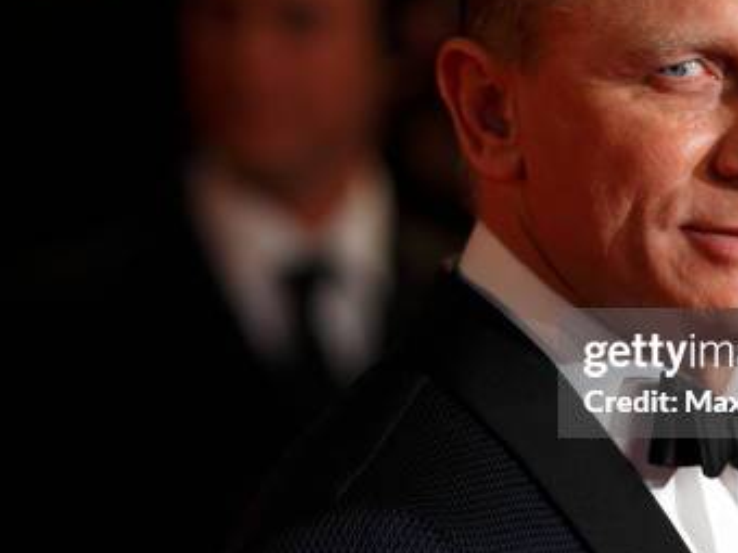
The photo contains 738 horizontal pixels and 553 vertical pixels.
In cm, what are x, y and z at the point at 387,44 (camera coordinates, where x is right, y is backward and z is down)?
(3, -790, -42)

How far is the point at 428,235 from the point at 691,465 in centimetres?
440

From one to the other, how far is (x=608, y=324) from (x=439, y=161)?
4.89 metres

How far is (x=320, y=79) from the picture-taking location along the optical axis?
25.1 ft

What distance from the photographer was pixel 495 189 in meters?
3.67

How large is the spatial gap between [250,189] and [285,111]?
0.15 m

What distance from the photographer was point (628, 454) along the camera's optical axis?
3511 mm

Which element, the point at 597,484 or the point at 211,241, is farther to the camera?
the point at 211,241

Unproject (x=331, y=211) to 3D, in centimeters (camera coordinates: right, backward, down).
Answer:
(-7, -778, -12)

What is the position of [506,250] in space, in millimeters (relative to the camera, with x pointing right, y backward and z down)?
(116, -3649, -22)

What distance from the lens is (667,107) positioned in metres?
3.40

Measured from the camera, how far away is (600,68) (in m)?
3.44

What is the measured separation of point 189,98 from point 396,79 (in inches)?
18.8

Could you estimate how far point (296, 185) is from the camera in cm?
766

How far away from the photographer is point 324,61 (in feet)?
25.1

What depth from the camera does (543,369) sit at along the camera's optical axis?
3.52 metres

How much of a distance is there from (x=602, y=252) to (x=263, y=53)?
4.12 meters

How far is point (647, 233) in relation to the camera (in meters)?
3.43

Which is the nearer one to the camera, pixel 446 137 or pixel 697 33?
pixel 697 33

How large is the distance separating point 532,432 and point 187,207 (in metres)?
3.95

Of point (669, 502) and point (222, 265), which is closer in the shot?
point (669, 502)
